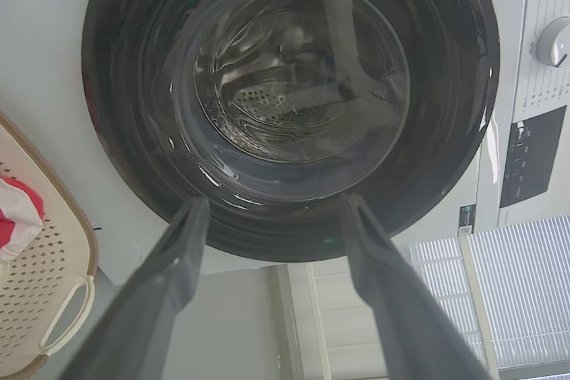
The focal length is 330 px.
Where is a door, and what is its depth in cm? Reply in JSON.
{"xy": [129, 118], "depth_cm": 42.2}
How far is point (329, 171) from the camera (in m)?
0.52
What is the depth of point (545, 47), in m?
0.39
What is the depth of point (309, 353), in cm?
179.9
